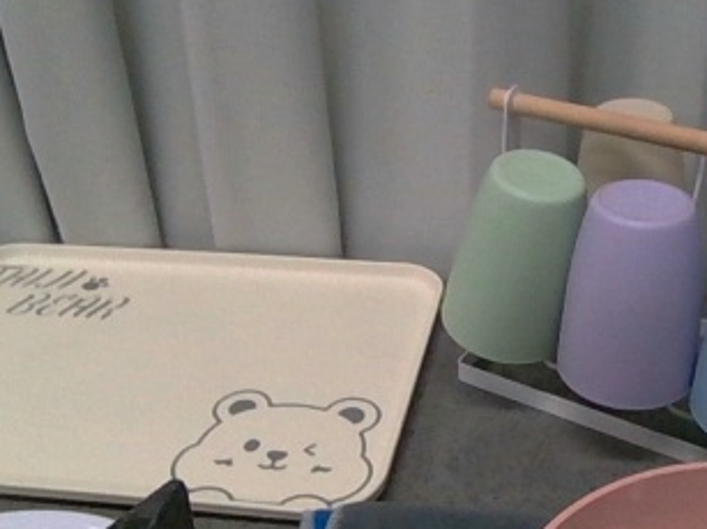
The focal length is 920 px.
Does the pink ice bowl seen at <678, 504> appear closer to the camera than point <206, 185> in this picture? yes
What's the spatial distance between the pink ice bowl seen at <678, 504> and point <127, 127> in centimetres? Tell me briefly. About 50.6 centimetres, straight-line.
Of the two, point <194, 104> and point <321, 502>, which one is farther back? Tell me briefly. Point <194, 104>.
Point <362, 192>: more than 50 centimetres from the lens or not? yes
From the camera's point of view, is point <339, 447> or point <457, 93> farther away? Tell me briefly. Point <457, 93>.
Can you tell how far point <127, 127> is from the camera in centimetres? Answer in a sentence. It's about 71.7 centimetres away.
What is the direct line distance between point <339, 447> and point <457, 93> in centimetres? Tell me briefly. Around 25.9 centimetres.
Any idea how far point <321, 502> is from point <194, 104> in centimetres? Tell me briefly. 30.6 centimetres
